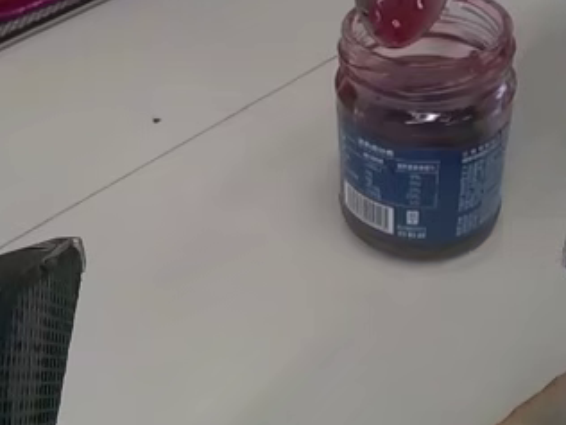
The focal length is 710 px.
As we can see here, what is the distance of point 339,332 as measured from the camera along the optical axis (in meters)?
0.24

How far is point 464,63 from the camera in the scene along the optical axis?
21.0 cm

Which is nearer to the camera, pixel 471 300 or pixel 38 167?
pixel 471 300

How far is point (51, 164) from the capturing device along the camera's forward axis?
12.82 inches

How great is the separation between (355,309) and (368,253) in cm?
2.7

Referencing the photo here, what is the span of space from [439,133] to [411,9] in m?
0.04

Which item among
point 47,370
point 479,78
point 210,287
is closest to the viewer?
point 47,370

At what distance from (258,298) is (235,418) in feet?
0.16

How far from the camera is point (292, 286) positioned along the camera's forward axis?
256 millimetres

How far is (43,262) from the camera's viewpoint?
8.4cm

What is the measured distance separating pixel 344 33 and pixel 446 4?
34mm

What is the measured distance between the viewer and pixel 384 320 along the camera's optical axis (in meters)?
0.24

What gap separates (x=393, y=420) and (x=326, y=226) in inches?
3.42

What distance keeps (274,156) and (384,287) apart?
0.09m

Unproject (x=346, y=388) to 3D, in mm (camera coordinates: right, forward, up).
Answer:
(20, 223, -54)

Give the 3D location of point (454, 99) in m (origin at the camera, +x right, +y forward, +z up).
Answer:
(0.051, 0.212, 0.034)

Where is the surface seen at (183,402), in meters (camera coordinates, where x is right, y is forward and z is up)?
(-0.031, 0.225, -0.060)

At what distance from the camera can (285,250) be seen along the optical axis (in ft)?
0.89

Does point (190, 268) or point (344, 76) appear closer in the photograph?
point (344, 76)

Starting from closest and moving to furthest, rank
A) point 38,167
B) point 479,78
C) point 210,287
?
point 479,78 < point 210,287 < point 38,167

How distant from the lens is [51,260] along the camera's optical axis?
0.09 metres

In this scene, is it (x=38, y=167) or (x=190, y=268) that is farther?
(x=38, y=167)

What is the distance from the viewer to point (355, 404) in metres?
0.22
